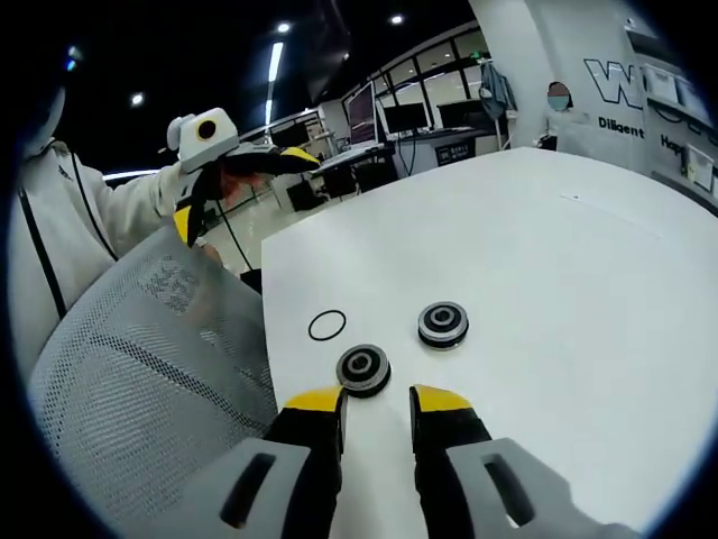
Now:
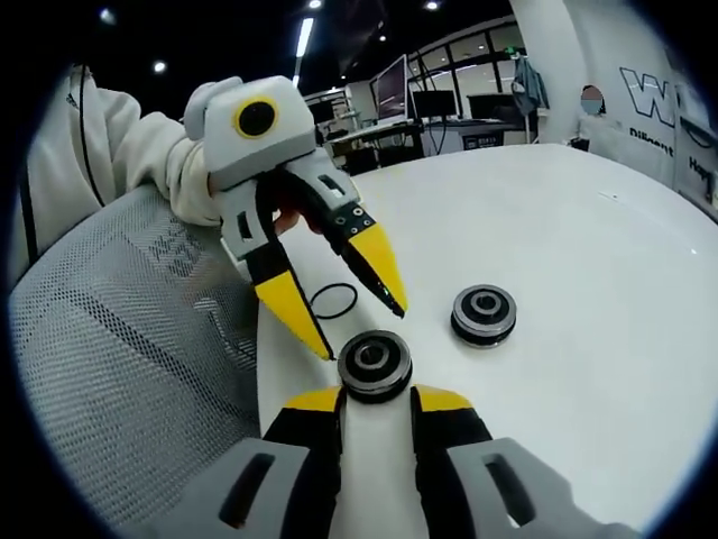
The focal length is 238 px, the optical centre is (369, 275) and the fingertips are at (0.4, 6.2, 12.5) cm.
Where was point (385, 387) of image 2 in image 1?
[371, 384]
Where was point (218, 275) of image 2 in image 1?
[214, 309]
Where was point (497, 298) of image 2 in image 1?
[451, 311]
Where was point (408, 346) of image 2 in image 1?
[386, 354]
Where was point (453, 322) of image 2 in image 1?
[419, 333]
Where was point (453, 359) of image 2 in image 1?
[422, 361]
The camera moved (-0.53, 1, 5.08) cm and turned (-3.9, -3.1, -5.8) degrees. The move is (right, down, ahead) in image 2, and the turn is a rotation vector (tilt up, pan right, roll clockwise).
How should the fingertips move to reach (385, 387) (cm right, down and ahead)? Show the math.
Match in image 1: (371, 384)
Lens distortion: too large to triangulate
Depth by eye ~ 11.2 cm
Right of the camera ~ 0.8 cm
Down from the camera ~ 5.8 cm
From the fingertips = (right, down, depth) - fingertips = (0.8, 5.8, 11.2) - (0.4, 6.2, 12.5) = (0.4, -0.4, -1.3) cm
Between the fingers? yes
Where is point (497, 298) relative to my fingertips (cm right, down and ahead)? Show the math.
Match in image 1: (451, 311)
Lens distortion: too large to triangulate
Depth by eye ~ 13.2 cm
Right of the camera ~ 7.9 cm
Down from the camera ~ 1.4 cm
From the fingertips = (right, down, depth) - fingertips = (7.9, 1.4, 13.2) - (0.4, 6.2, 12.5) = (7.5, -4.8, 0.7) cm
Between the fingers? no
